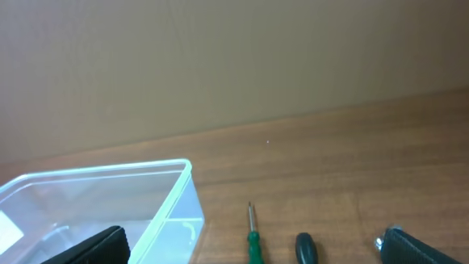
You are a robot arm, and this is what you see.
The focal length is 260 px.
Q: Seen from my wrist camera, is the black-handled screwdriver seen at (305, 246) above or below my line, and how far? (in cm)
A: Target offset 14.9 cm down.
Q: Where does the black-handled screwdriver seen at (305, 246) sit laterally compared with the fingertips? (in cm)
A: 5.3 cm right, approximately.
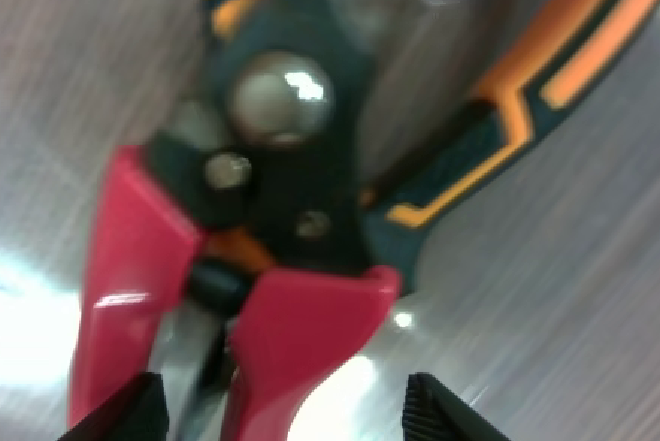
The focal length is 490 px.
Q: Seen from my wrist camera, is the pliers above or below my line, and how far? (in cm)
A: Target offset 3.9 cm up.
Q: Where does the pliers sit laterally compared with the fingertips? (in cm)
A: 0.6 cm left, approximately.
